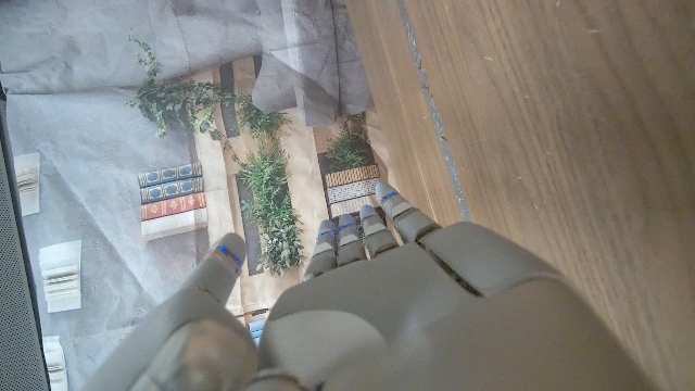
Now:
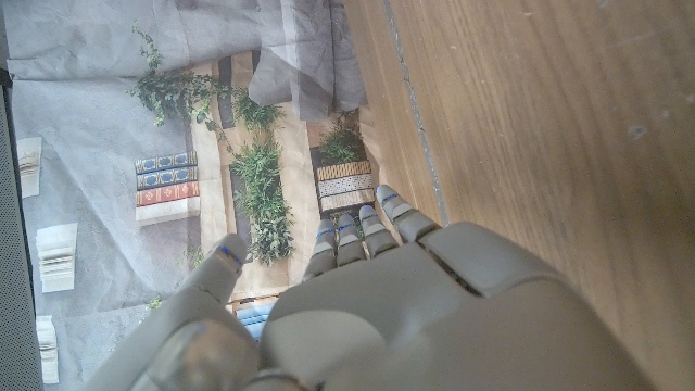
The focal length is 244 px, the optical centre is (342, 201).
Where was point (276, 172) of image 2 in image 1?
[284, 179]
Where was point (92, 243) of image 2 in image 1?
[98, 260]
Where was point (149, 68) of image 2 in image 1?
[147, 77]
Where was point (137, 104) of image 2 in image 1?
[137, 115]
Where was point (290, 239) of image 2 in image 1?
[300, 248]
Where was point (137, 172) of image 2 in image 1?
[140, 185]
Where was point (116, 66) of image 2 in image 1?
[114, 76]
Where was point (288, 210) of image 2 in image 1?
[297, 218]
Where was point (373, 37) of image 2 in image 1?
[382, 40]
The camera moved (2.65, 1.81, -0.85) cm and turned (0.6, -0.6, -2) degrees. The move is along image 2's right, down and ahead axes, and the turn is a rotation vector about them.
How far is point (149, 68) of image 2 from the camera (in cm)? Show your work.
Same point in image 1: (147, 77)
Lens distortion: small, but non-square pixels can throw off triangulation
Depth by eye ~ 60.5 cm
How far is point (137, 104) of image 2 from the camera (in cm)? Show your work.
Same point in image 1: (137, 115)
Lens distortion: small, but non-square pixels can throw off triangulation
Depth by eye ~ 55.3 cm
